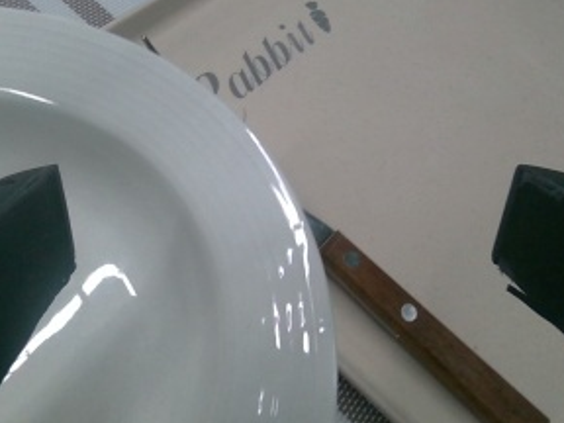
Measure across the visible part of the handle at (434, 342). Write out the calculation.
Real size ≈ 1.5 cm
Edges: (419, 361), (447, 329)
Size in pixels = √((447 - 419)² + (361 - 329)²) = 43 px
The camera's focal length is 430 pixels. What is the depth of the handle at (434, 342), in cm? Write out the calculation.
Depth = focal length · real size / size in pixels = 430 · 1.5 / 43 = 15.0 cm
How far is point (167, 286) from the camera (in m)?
0.141
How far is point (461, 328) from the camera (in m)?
0.162
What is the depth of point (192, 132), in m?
0.140
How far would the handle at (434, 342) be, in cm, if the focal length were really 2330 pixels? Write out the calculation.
Depth = focal length · real size / size in pixels = 2330 · 1.5 / 43 = 81.3 cm
